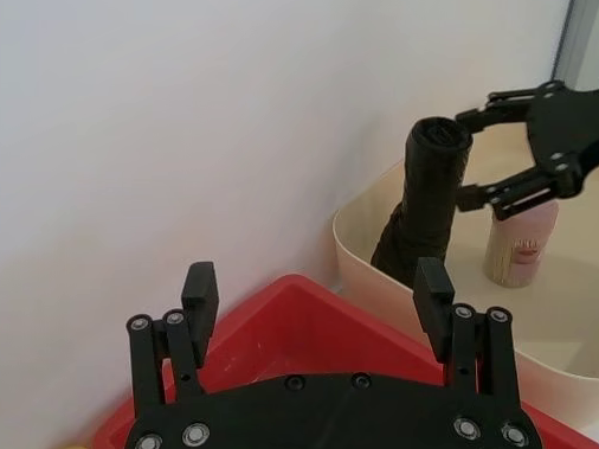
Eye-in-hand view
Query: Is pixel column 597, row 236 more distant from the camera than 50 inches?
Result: Nope
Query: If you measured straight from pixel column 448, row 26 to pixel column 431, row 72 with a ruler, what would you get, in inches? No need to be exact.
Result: 2 inches
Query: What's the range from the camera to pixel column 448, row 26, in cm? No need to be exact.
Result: 45 centimetres
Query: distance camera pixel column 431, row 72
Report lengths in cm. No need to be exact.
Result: 46 centimetres
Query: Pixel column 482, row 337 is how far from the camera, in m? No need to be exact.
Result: 0.14 metres
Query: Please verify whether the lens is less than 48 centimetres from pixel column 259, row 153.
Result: Yep
